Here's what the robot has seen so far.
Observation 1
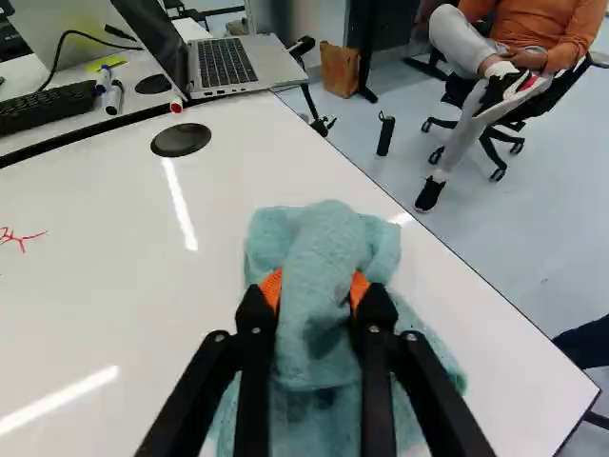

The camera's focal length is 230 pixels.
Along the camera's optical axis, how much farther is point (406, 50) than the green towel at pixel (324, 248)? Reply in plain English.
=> Compared with the green towel at pixel (324, 248), point (406, 50) is farther from the lens by 90.2 in.
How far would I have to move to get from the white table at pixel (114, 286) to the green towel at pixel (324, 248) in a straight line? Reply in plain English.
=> The green towel at pixel (324, 248) lies at a distance from the white table at pixel (114, 286) of about 8.5 in.
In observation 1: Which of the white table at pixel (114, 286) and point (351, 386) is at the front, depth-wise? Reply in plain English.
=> Comparing the white table at pixel (114, 286) with point (351, 386), the nearer to the camera is point (351, 386).
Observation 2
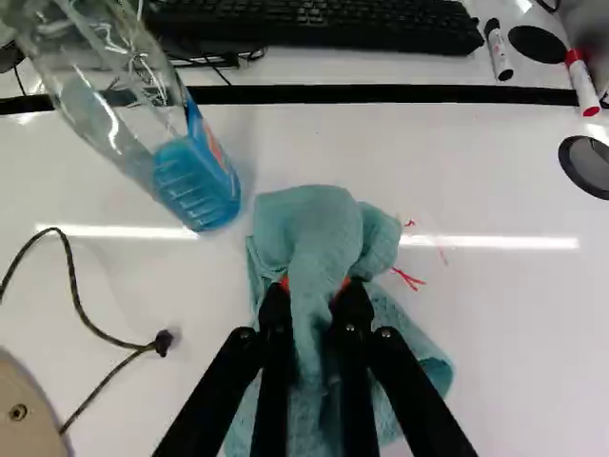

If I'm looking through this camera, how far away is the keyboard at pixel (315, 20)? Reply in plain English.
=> From the viewpoint of this photo, the keyboard at pixel (315, 20) is 11.4 in away.
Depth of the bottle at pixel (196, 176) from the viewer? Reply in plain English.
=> From the lens, the bottle at pixel (196, 176) is about 6.4 in away.
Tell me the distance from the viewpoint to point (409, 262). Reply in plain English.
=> Point (409, 262) has a depth from the camera of 8.6 in.
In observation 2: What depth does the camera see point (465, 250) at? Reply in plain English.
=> The picture puts point (465, 250) at a depth of 8.7 in.
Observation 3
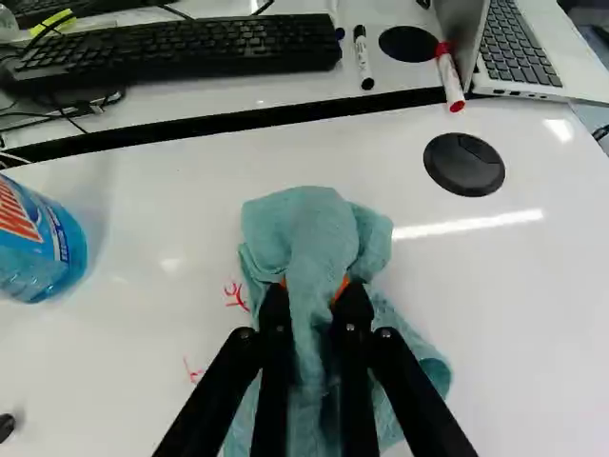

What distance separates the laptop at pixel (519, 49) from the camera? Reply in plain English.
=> The camera sees the laptop at pixel (519, 49) at a depth of 12.2 in.
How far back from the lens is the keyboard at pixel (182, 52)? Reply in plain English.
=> The z-distance from the camera to the keyboard at pixel (182, 52) is 11.3 in.
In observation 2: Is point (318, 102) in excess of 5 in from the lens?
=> yes
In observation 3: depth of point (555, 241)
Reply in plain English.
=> Point (555, 241) sits 8.9 in from the camera.
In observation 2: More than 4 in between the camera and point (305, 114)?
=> yes
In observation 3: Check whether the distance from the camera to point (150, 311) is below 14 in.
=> yes
